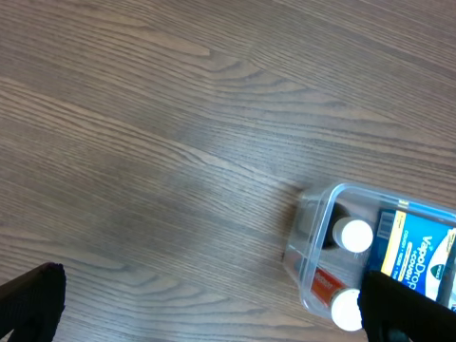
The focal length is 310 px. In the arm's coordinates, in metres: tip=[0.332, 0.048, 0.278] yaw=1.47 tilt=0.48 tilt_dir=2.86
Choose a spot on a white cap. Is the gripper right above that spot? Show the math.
White cap: pixel (352, 231)
Going straight down, the gripper lands at: (187, 203)
Gap right in the picture: about 0.145 m
Gap up in the picture: about -0.014 m
Picture right, in the arm's axes = (cos(yaw), sin(yaw)) = (cos(1.47), sin(1.47)) = (0.101, 0.995)
Picture up, in the arm's axes = (-sin(yaw), cos(yaw)) = (-0.995, 0.101)
Move = gap right * picture right + gap up * picture up = 0.145 * (0.101, 0.995) + (-0.014) * (-0.995, 0.101) = (0.029, 0.143) m
Goal = tip + move = (0.332, 0.048) + (0.029, 0.143) = (0.361, 0.191) m
Distance to move = sqrt(0.029^2 + 0.143^2) = 0.146 m
Lined up (within 0.02 m)? 0.146 >= 0.02, so no
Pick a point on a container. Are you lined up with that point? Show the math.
Container: pixel (360, 205)
Going straight down, the gripper lands at: (187, 203)
Gap right in the picture: about 0.222 m
Gap up in the picture: about -0.002 m
Picture right, in the arm's axes = (cos(yaw), sin(yaw)) = (cos(1.47), sin(1.47)) = (0.101, 0.995)
Picture up, in the arm's axes = (-sin(yaw), cos(yaw)) = (-0.995, 0.101)
Move = gap right * picture right + gap up * picture up = 0.222 * (0.101, 0.995) + (-0.002) * (-0.995, 0.101) = (0.024, 0.221) m
Goal = tip + move = (0.332, 0.048) + (0.024, 0.221) = (0.356, 0.269) m
Distance to move = sqrt(0.024^2 + 0.221^2) = 0.222 m
Lined up (within 0.02 m)? 0.222 >= 0.02, so no
